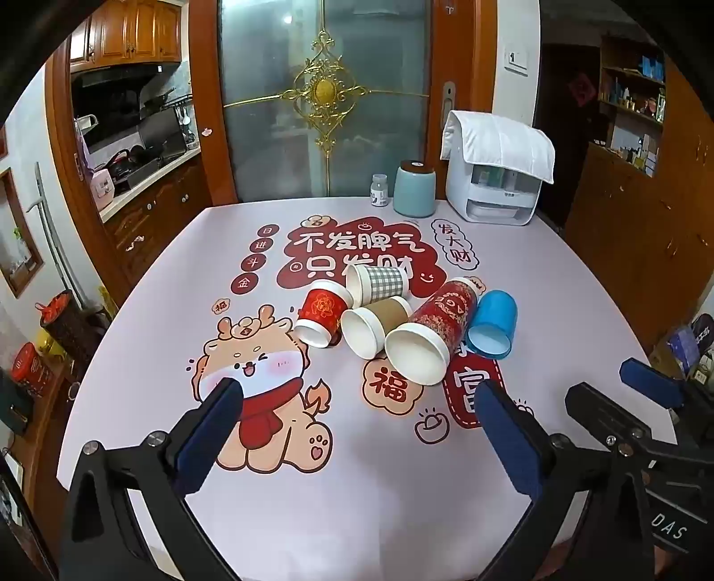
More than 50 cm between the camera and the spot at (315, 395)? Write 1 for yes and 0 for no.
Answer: 0
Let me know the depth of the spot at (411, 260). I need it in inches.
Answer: 21.7 in
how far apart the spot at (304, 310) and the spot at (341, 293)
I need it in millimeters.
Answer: 57 mm
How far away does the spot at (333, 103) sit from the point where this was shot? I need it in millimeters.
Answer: 627 mm
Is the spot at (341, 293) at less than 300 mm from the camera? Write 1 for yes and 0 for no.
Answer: 0
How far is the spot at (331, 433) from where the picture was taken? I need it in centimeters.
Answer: 30.2 cm
